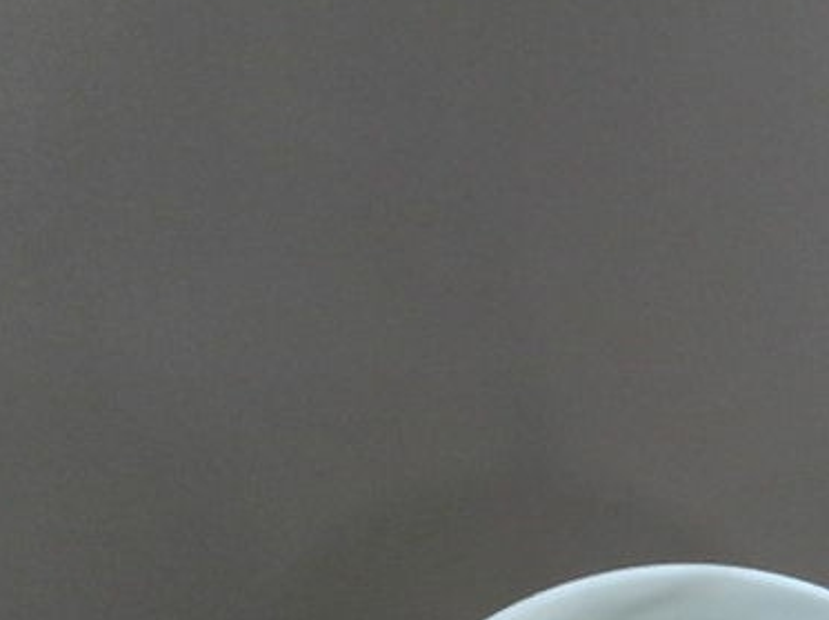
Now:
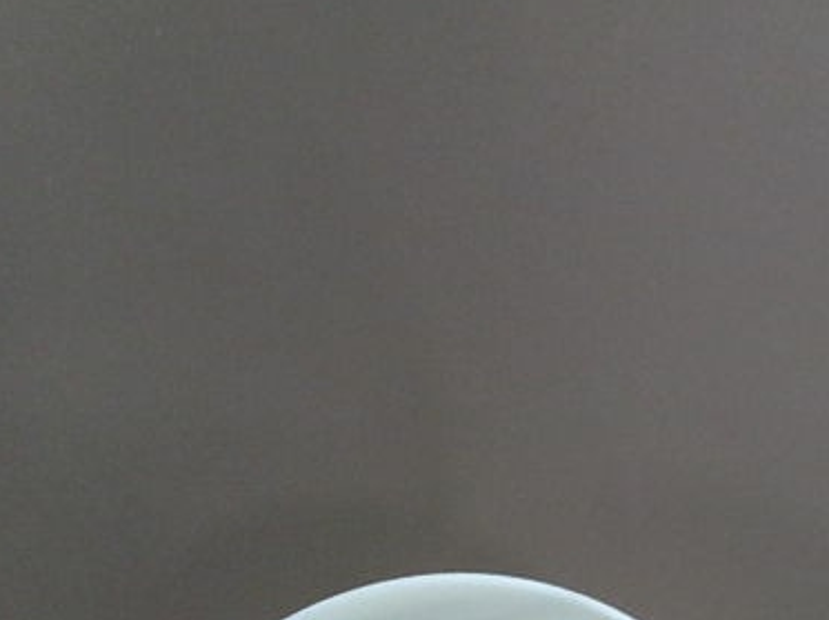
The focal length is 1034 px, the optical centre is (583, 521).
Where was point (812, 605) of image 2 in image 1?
out of view
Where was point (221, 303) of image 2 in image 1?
[395, 259]
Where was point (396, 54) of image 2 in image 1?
out of view
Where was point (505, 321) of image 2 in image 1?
[702, 279]
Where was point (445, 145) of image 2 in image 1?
[636, 84]
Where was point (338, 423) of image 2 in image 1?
[521, 390]
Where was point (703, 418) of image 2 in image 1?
out of view
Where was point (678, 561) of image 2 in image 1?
out of view
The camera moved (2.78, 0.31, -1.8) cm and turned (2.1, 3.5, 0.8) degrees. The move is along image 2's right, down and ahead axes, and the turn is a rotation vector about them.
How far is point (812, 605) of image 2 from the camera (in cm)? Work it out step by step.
Match in image 1: out of view, so can't triangulate
Estimated depth ≈ 22.3 cm
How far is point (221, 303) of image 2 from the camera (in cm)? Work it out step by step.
Match in image 1: (395, 259)
Lens distortion: small
Without the rotation = (395, 259) rotated by (-2.1, -3.5, -0.8) degrees = (327, 299)
Shift in x = 327 - 221 = 106 px
Pixels from centre = 327 - 583 = -256 px
Depth = (focal length · move right - pixels from centre · move ahead) / shift = (1034 · 2.78 - (-256) · (-1.8)) / 106 = (2874.52 - 460.8) / 106 = 2413.72 / 106 = 22.8 cm
